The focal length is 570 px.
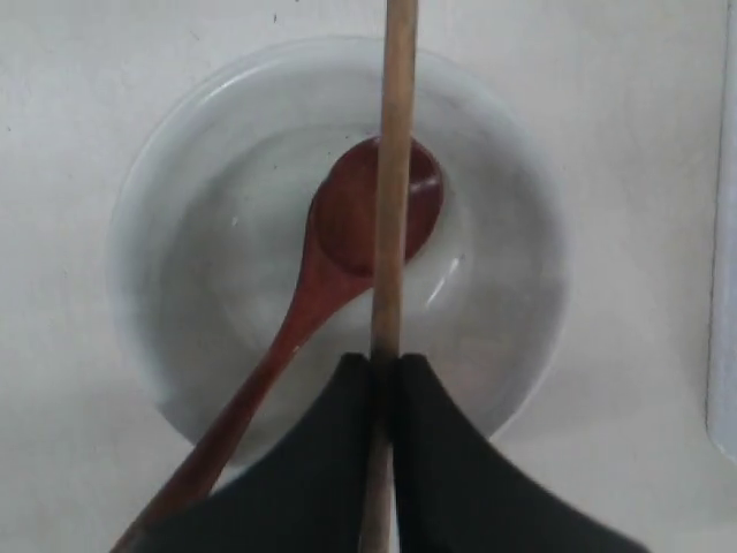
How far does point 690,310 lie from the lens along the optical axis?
22.9cm

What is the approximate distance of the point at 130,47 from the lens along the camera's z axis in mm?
191

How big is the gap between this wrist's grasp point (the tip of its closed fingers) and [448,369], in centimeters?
7.9

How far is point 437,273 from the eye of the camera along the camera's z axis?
20.8 centimetres

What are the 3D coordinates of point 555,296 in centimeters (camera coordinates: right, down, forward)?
(5.5, 1.2, 16.7)

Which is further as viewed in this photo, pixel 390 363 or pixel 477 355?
pixel 477 355

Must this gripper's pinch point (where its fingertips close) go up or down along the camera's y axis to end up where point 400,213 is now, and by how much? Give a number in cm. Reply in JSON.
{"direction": "up", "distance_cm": 4.2}

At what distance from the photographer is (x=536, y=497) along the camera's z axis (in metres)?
0.069

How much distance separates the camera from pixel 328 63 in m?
0.152

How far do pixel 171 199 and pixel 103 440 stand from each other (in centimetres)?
11.0

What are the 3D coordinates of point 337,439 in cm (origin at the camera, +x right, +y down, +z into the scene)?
(-0.4, 2.7, 8.3)

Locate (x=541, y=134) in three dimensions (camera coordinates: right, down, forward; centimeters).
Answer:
(6.4, -4.4, 21.0)

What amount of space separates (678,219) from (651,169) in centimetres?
2.3

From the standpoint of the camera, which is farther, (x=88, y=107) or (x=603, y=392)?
(x=603, y=392)

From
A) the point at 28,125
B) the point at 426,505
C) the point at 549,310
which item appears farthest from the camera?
the point at 28,125

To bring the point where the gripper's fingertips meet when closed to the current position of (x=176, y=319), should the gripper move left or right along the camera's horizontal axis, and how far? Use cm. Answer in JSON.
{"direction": "left", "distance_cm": 5.9}

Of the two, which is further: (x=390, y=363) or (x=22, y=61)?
(x=22, y=61)

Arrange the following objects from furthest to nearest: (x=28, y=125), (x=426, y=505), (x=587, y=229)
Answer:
1. (x=587, y=229)
2. (x=28, y=125)
3. (x=426, y=505)

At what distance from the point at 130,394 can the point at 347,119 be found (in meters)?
0.129

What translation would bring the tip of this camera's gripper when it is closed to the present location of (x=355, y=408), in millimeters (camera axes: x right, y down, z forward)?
(-4, -8, -26)

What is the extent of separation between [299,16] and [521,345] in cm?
13.1

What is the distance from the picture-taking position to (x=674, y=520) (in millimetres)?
248

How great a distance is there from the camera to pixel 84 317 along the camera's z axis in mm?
206

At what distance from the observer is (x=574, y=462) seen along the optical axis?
0.237m

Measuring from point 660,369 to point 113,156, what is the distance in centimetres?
22.4

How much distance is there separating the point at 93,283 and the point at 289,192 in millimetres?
77

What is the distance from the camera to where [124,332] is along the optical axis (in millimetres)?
156
